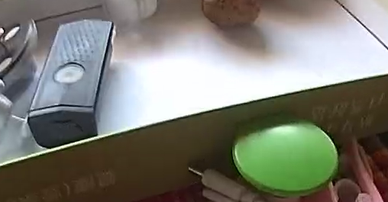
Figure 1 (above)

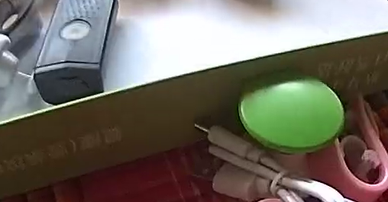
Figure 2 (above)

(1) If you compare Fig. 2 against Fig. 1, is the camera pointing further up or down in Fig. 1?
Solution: up
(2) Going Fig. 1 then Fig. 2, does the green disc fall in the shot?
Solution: no
